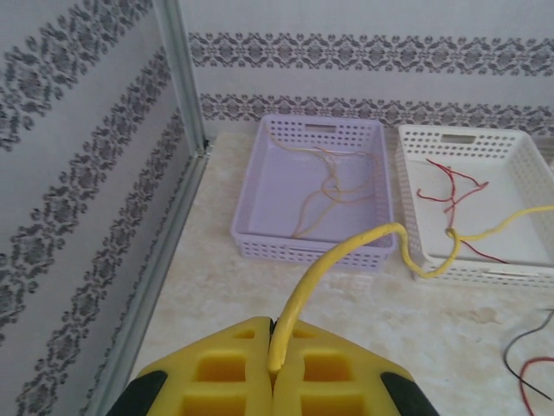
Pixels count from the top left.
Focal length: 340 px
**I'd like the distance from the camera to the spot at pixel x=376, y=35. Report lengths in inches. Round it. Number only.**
25

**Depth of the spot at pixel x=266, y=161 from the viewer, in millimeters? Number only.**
757

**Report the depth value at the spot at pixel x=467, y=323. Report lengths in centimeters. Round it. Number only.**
51

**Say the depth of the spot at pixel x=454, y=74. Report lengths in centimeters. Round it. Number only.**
67

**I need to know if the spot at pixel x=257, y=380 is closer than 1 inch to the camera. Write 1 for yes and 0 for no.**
0

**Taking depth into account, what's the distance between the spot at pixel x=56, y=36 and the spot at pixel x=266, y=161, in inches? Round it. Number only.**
18

